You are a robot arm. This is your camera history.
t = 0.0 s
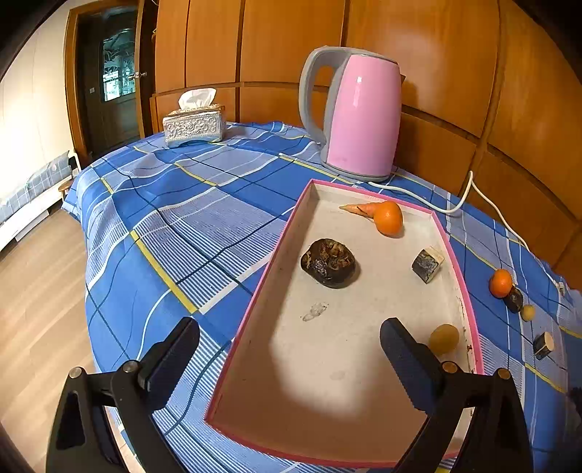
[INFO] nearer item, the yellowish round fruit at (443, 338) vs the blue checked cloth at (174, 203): The yellowish round fruit
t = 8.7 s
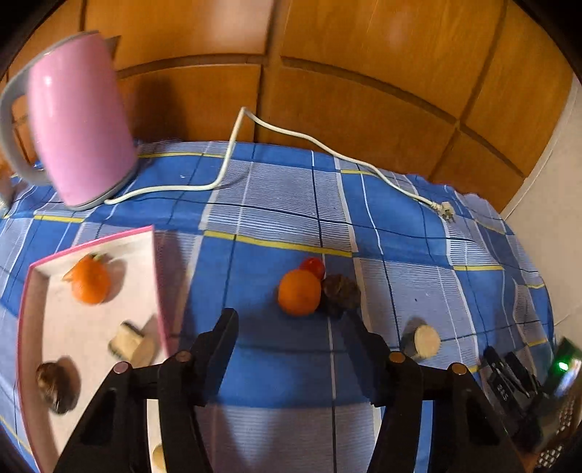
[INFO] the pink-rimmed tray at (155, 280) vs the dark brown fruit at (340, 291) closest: The pink-rimmed tray
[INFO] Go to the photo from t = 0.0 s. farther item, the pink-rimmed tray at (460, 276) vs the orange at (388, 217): The orange
